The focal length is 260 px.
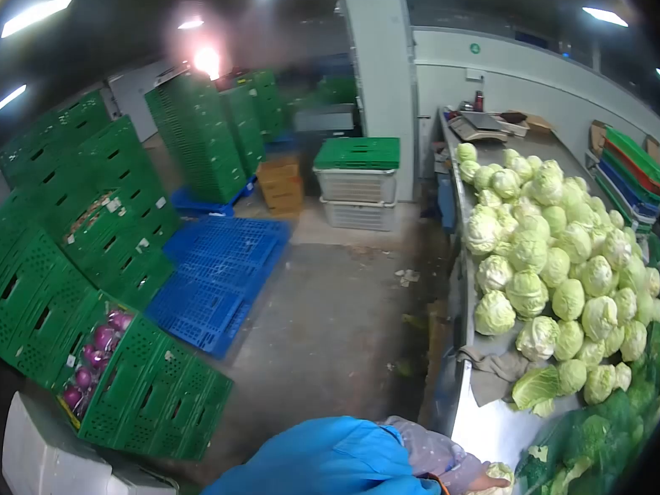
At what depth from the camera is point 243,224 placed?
2278mm

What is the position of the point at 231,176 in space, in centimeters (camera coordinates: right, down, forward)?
(-101.6, -73.7, 248.9)

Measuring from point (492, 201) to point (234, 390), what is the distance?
1659 millimetres

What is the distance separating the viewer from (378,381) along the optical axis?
4.180ft

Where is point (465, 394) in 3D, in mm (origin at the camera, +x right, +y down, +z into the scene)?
(334, 351, 486)

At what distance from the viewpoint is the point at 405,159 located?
6.207 ft

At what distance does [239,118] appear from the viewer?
238.3 centimetres

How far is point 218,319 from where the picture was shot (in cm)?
159.5

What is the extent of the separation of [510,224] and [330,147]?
4.815 ft

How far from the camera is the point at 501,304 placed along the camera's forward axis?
0.553m

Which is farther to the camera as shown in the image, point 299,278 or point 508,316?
point 299,278

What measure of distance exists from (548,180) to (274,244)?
1886mm

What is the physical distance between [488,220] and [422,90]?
6.125 ft

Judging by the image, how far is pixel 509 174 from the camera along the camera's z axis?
78.7 cm

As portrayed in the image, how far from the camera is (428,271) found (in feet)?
5.796

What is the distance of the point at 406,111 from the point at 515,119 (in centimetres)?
94.7

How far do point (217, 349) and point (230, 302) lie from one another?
361mm

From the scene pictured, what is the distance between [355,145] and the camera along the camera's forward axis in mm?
1894

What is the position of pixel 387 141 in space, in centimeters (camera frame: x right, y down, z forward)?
(45.5, -80.7, 184.6)
